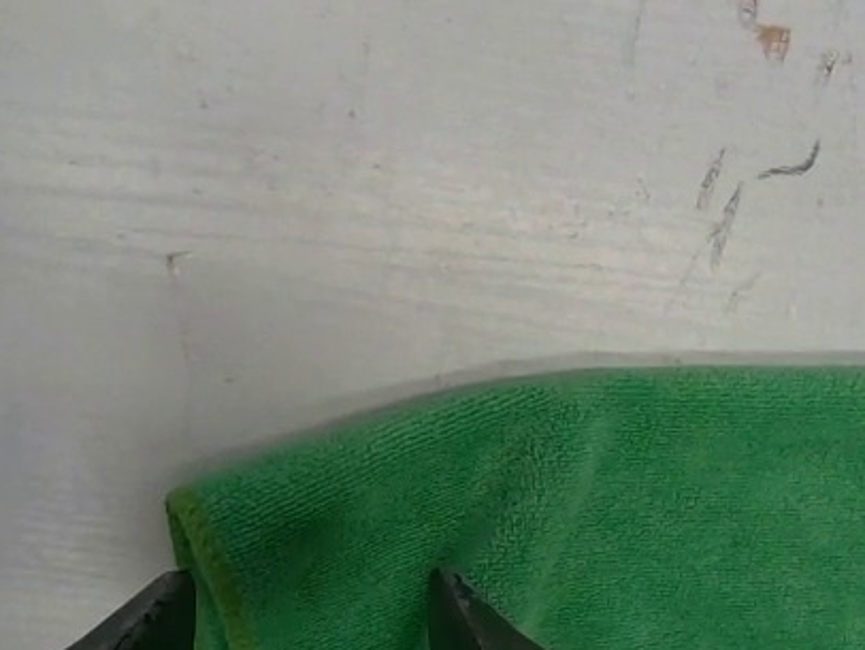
(1) Say whether the green towel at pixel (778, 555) is left of the gripper. Answer yes or no.
Solution: no
(2) Would the gripper still be short of the green towel after advancing 20 millimetres in the direction it points? Answer yes or no.
Solution: yes
